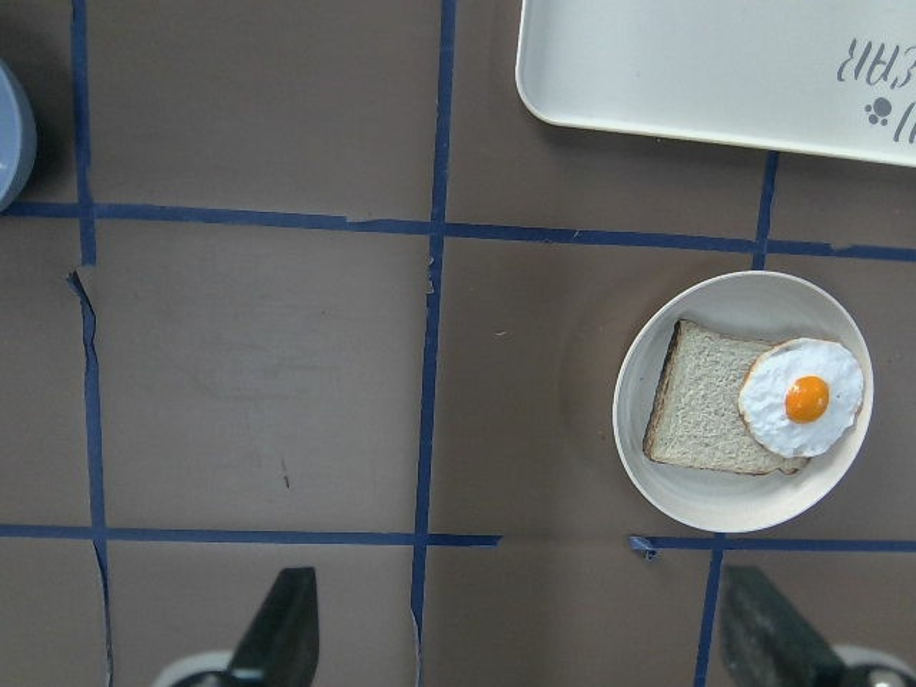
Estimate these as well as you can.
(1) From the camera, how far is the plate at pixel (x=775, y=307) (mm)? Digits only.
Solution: 492
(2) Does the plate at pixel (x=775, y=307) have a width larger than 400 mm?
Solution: No.
